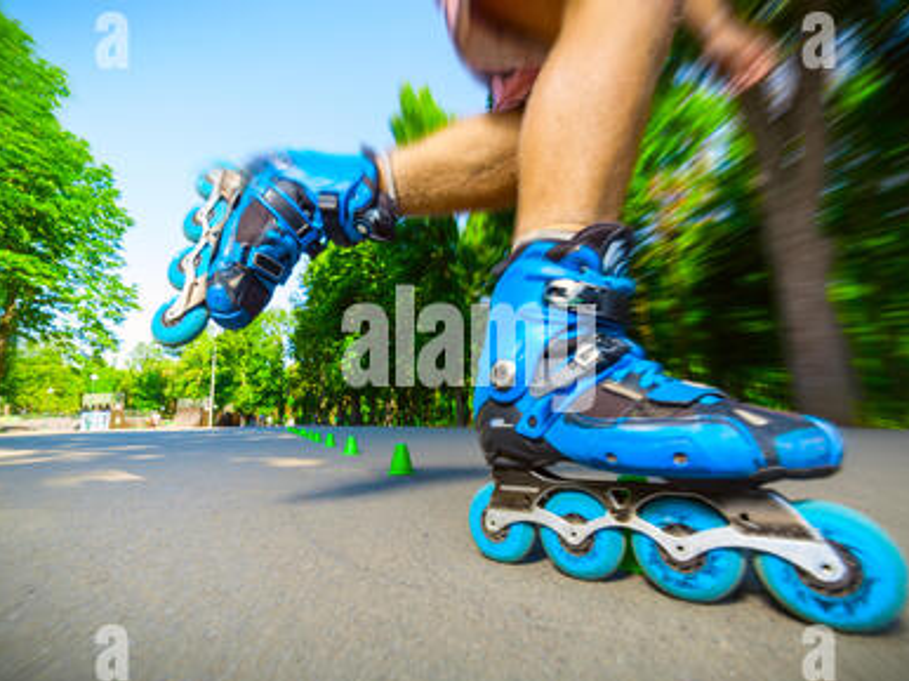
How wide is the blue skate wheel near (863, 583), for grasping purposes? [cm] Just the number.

8.2

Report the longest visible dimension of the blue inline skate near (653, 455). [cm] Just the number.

33.2

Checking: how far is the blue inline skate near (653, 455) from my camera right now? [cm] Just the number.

31.0

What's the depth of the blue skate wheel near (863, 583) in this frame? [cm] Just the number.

25.3

